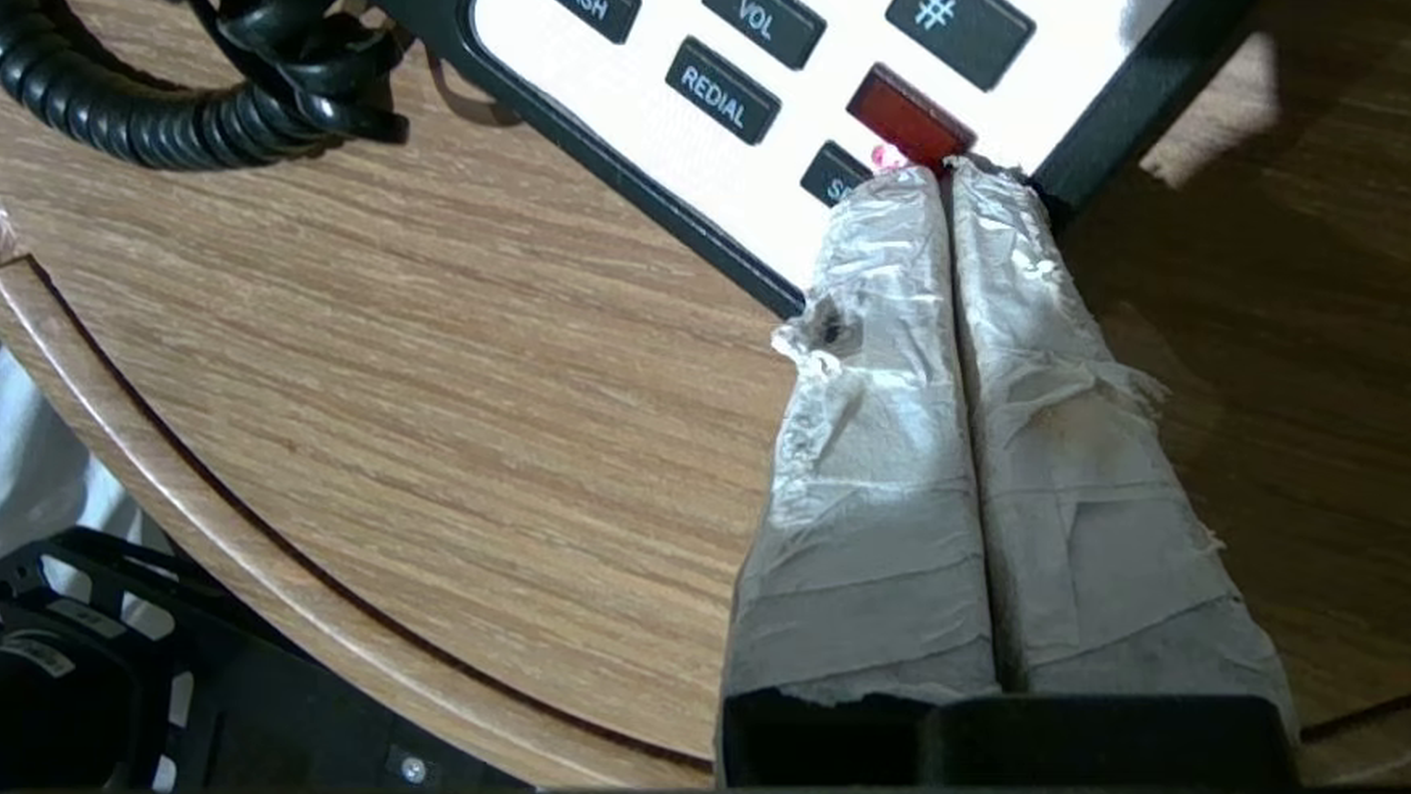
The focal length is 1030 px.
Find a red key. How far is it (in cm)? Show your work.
Location: (910, 118)
Endpoints: (861, 86), (954, 156)
Apparent size = sqrt((954 - 861)^2 + (156 - 86)^2) = 116 px
Real size ≈ 1.3 cm
Distance = focal length * real size / apparent size = 1030 * 1.3 / 116 = 11.5 cm
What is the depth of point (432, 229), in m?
0.19
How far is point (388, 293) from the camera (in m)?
0.20
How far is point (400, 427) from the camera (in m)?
0.21
